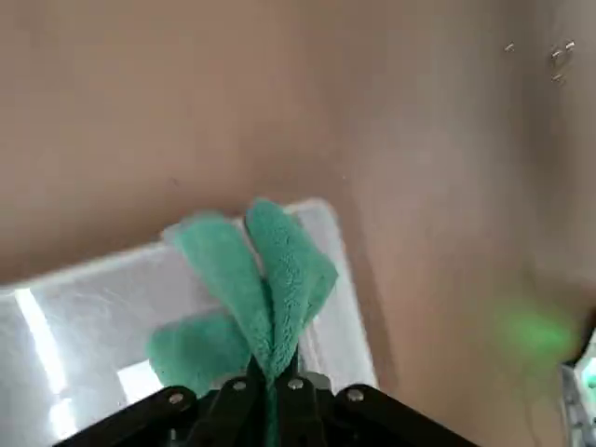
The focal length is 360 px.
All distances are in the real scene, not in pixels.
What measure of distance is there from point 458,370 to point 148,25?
45.6cm

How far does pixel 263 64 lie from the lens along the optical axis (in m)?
0.301

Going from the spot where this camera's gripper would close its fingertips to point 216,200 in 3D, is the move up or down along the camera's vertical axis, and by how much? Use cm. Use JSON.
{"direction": "up", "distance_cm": 7.5}

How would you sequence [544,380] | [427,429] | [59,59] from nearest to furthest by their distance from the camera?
[427,429], [59,59], [544,380]

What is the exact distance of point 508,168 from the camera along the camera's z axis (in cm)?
38.9

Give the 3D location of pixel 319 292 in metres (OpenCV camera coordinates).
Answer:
(0.010, 0.031, 0.167)

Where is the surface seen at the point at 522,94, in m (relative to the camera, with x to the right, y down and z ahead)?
(0.238, -0.139, 0.380)

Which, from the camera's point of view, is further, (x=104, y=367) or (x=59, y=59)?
(x=104, y=367)

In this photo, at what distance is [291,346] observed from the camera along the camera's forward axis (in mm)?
131

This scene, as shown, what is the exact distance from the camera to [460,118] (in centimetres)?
36.3

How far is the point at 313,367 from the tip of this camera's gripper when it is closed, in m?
0.209

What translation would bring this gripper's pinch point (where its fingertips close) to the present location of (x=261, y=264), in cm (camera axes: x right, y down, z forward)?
(-1.0, -3.5, 2.2)

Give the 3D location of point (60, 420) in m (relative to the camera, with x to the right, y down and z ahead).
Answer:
(-0.189, 0.155, 0.283)

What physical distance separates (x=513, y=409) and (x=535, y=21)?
1.459 feet

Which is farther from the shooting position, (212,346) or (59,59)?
(59,59)

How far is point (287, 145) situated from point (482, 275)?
0.859 feet

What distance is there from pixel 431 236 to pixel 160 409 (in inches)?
12.92

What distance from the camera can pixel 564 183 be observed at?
0.415 m

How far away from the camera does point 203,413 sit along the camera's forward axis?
0.104 metres

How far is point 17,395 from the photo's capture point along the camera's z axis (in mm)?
272

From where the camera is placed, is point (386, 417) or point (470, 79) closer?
point (386, 417)

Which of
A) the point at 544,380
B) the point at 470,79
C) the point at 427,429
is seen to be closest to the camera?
the point at 427,429

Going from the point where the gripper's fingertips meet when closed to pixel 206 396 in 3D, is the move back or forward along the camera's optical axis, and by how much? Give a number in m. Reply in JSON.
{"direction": "back", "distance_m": 0.045}

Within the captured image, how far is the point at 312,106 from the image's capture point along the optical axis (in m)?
0.318

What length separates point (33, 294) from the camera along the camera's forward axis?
270mm

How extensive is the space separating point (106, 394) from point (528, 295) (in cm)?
45.0

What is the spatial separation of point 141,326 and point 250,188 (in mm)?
145
